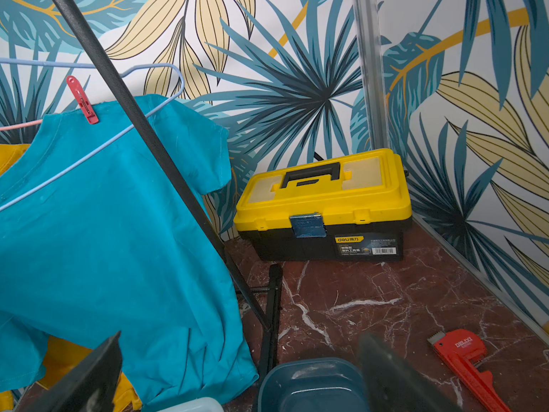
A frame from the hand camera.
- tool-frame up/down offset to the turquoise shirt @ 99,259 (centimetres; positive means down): 15
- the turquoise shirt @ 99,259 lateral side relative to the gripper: left
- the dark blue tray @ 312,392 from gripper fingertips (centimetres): 40
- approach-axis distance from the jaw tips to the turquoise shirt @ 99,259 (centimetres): 25
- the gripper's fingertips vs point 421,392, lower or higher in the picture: higher
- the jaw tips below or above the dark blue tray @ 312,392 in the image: above
